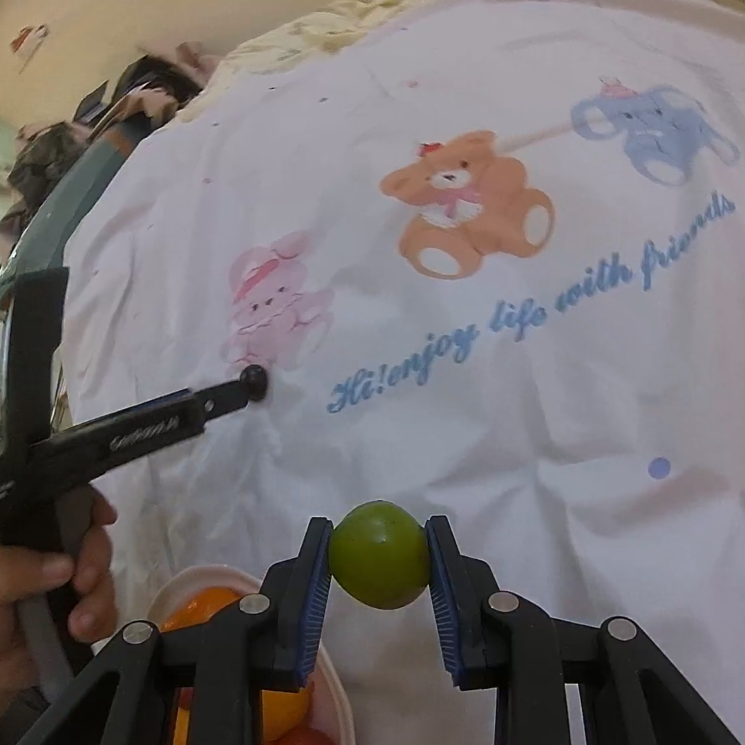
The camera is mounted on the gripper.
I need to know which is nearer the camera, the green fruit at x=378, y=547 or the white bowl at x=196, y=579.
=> green fruit
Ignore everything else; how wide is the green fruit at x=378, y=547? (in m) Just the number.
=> 0.032
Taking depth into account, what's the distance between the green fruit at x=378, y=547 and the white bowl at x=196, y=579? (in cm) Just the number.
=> 18.7
